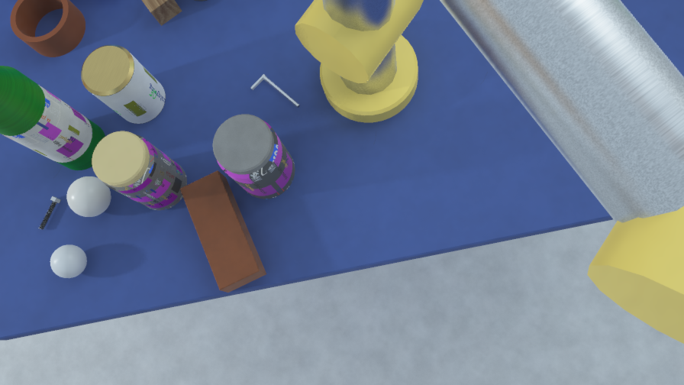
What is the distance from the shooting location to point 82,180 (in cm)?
81.3

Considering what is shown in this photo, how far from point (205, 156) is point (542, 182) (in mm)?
467

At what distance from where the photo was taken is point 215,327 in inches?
60.09

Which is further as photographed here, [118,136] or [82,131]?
[82,131]

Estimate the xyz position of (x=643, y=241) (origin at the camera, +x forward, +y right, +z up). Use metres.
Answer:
(0.331, 0.167, -0.027)

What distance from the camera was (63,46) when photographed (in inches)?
35.86

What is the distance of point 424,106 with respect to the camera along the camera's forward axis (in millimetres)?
833

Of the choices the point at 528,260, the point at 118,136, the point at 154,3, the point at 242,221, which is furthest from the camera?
the point at 528,260

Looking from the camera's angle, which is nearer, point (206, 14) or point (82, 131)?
point (82, 131)

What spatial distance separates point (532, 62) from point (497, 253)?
1.196 meters

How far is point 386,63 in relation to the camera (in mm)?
748

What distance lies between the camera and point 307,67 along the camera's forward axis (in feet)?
2.855

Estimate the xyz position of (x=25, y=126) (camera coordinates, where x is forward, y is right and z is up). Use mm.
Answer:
(720, -382, 80)

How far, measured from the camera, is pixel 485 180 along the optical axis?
79.7 centimetres

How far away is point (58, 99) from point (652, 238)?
28.29 inches

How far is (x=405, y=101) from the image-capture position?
0.815m

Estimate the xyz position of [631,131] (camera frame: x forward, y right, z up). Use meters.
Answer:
(0.328, 0.159, 0.034)

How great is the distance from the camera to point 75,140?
80.8cm

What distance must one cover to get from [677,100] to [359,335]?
1.228 metres

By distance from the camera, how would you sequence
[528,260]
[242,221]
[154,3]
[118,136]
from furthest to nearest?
[528,260]
[154,3]
[242,221]
[118,136]

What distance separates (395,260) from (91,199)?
1.369 feet

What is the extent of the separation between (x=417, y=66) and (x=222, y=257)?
366 millimetres

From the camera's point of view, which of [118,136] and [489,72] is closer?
[118,136]
